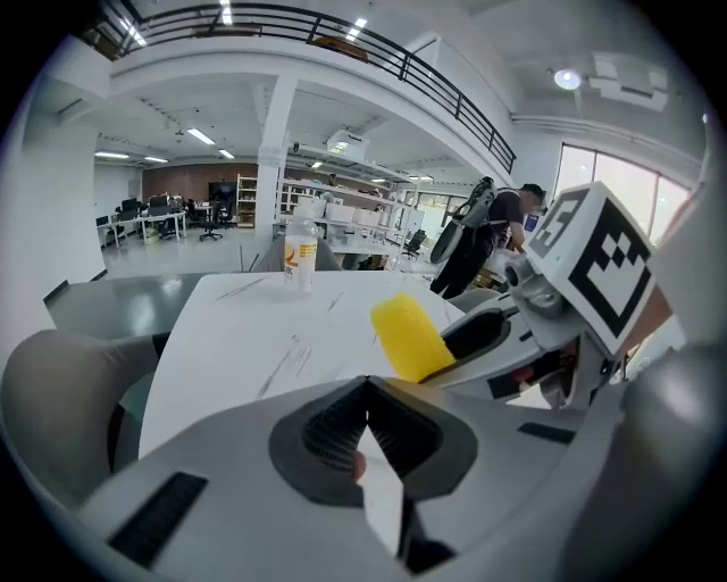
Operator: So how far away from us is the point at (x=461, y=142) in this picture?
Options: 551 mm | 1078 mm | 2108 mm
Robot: 2108 mm
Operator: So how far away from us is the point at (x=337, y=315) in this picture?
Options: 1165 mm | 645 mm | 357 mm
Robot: 357 mm
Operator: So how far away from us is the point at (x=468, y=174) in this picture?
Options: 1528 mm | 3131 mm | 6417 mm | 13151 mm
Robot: 3131 mm
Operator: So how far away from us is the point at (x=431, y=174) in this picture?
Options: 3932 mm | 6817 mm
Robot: 3932 mm
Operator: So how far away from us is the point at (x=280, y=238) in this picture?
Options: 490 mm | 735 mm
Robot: 735 mm
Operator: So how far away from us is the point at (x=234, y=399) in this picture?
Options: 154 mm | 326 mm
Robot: 154 mm
